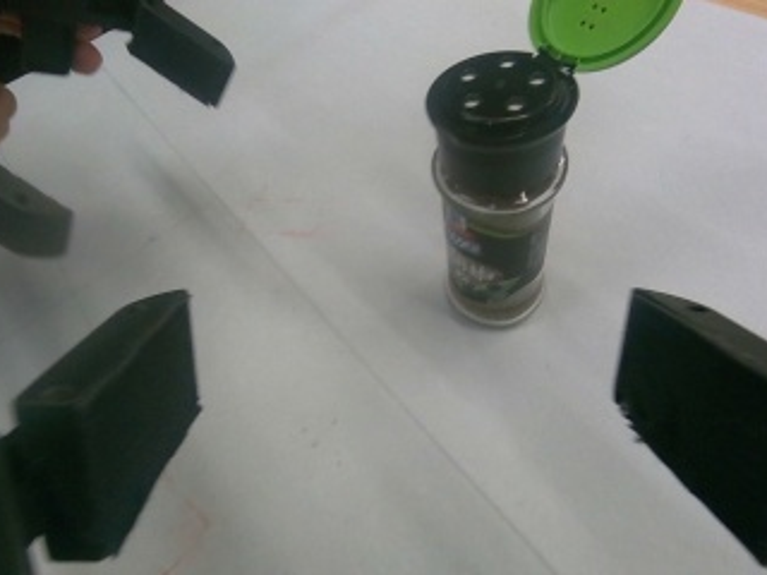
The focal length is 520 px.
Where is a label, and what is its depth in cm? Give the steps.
Pixel: (494, 262)
Opposite edges: (448, 251), (543, 265)
Size in the image = sqrt((543 - 448)^2 + (265 - 251)^2) = 96 px
Real size ≈ 3.5 cm
Distance = focal length * real size / size in the image = 520 * 3.5 / 96 = 19.0 cm
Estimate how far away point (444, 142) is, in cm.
14.8
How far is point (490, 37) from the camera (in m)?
0.330
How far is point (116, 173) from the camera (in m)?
0.323
